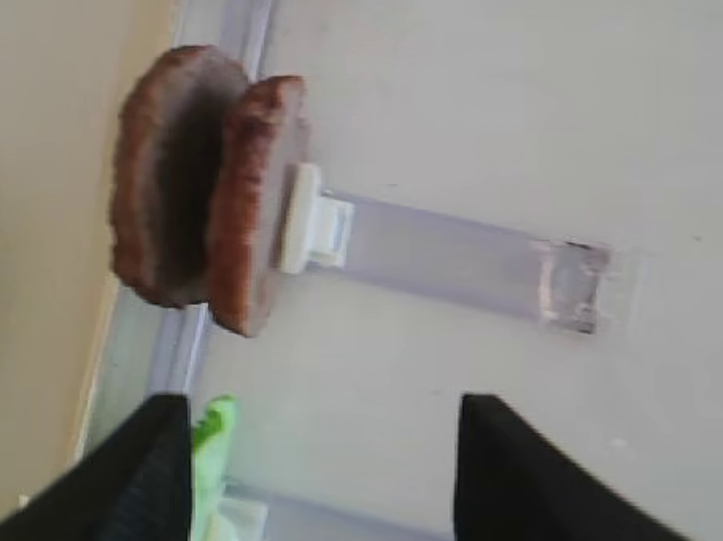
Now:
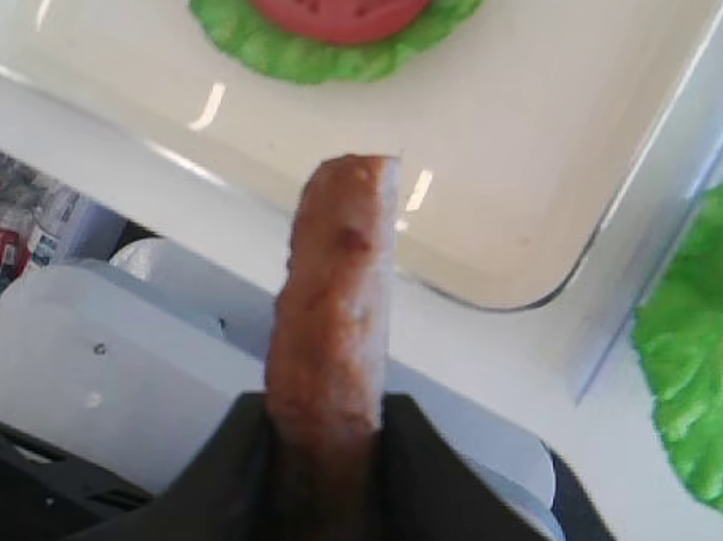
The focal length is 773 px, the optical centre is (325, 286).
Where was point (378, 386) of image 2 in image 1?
moved
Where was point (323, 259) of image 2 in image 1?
moved
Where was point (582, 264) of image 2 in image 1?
hidden
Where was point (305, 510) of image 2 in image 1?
moved
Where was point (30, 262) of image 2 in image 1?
out of view
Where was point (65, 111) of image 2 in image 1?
out of view
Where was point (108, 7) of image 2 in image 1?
out of view
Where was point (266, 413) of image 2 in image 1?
on the gripper
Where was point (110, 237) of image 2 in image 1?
out of view
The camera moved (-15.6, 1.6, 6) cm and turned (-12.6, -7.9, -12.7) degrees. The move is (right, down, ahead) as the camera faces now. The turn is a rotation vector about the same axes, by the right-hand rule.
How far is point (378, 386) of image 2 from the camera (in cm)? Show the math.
Same point in image 1: it moved, so can't triangulate
Depth ≈ 10.7 cm
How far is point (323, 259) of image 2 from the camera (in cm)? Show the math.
Same point in image 1: it moved, so can't triangulate
Depth ≈ 10.9 cm
